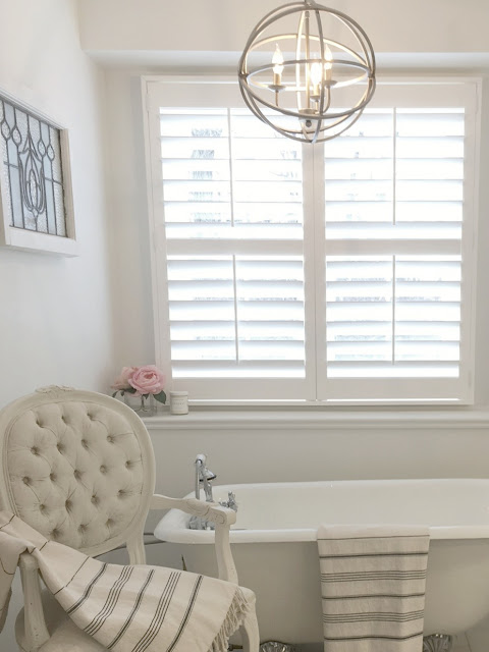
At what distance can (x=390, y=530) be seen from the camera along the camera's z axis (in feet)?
5.56

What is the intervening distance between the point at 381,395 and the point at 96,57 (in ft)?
6.52

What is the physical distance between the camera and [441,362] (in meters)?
2.46

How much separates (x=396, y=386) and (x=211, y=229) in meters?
1.13

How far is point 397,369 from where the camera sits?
2.49 metres

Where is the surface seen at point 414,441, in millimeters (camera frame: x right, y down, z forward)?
(761, 519, 2408)

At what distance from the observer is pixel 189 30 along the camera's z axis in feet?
7.37

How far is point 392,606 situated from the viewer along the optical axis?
1.69m

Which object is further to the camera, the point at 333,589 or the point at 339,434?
the point at 339,434

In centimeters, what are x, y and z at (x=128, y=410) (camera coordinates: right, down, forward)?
(-38, 27, 175)

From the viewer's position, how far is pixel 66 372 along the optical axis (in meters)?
2.07

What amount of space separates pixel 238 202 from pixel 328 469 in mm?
1274

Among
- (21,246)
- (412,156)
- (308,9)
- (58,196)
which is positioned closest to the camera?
(308,9)

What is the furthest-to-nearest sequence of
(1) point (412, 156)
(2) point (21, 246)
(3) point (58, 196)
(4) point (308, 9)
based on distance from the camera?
(1) point (412, 156) > (3) point (58, 196) > (2) point (21, 246) > (4) point (308, 9)

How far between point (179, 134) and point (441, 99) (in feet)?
3.85

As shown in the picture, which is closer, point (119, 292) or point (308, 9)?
point (308, 9)

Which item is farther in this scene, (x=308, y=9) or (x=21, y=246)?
(x=21, y=246)

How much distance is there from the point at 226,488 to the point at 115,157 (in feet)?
5.26

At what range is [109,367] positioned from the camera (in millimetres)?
2527

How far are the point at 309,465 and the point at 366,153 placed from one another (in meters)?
1.42

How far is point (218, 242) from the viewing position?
8.13ft

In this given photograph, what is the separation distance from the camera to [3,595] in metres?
1.24

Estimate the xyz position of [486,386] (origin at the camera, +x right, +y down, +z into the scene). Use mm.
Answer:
(1168, 293, 2590)
